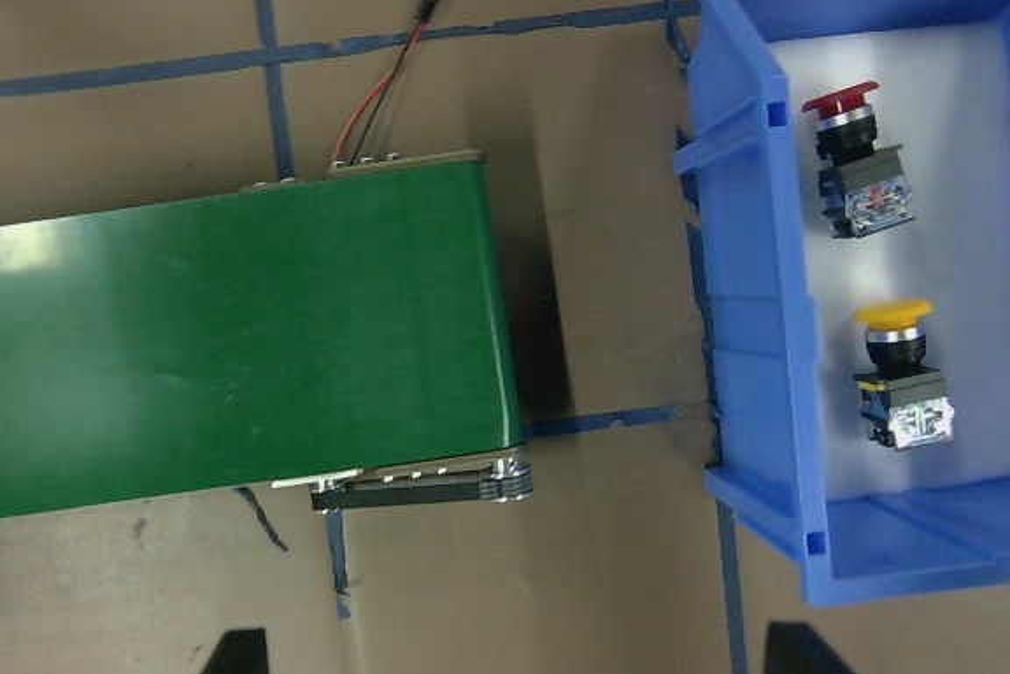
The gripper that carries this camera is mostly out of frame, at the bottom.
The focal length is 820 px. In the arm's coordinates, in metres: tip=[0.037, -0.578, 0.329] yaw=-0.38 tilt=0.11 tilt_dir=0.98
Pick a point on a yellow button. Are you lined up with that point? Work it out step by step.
Yellow button: at (895, 315)
Spot straight below the gripper: (466, 458)
Offset right in the picture ≈ 0.231 m
Offset up in the picture ≈ 0.069 m
Picture right, in the arm's axes = (cos(yaw), sin(yaw)) = (cos(-0.38), sin(-0.38)) = (0.929, -0.371)
Picture up, in the arm's axes = (-sin(yaw), cos(yaw)) = (0.371, 0.929)
Move = offset right × picture right + offset up × picture up = 0.231 × (0.929, -0.371) + 0.069 × (0.371, 0.929) = (0.240, -0.022) m
New position = tip + move = (0.037, -0.578) + (0.240, -0.022) = (0.277, -0.600) m
Length of the move = √(0.240² + (-0.022)²) = 0.241 m
Lined up (within 0.02 m)? 0.241 ≥ 0.02, so no
